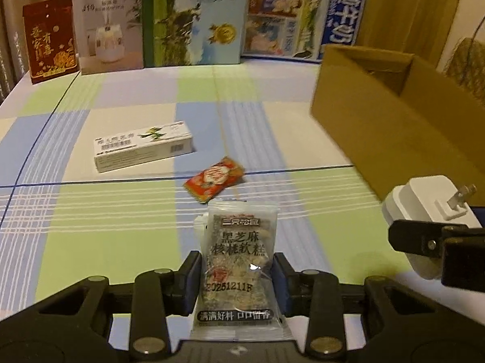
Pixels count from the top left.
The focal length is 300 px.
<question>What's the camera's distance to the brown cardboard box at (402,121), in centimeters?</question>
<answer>29.7 centimeters</answer>
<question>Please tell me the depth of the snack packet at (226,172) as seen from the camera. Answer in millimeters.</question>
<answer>353 millimeters</answer>
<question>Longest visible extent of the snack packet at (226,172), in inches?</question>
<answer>2.7 inches</answer>
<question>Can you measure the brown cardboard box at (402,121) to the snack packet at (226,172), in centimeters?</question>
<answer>21.1 centimeters</answer>
